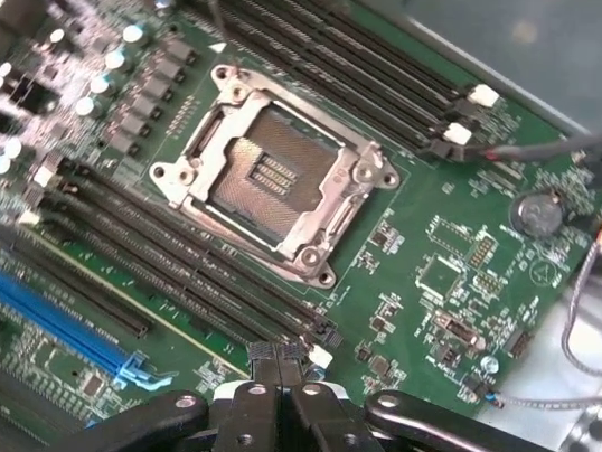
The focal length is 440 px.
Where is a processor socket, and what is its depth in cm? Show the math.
Location: (274, 177)
Endpoints: (197, 127), (350, 222)
Span in pixels = √((350 - 197)² + (222 - 127)²) = 180 px
True span ≈ 8.4 cm
Depth = focal length · true span / span in pixels = 440 · 8.4 / 180 = 20.5 cm
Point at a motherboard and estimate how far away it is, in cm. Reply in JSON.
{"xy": [178, 185], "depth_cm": 20.9}
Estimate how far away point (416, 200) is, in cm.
20.9
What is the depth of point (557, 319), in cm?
21.3
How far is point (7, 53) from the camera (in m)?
0.216
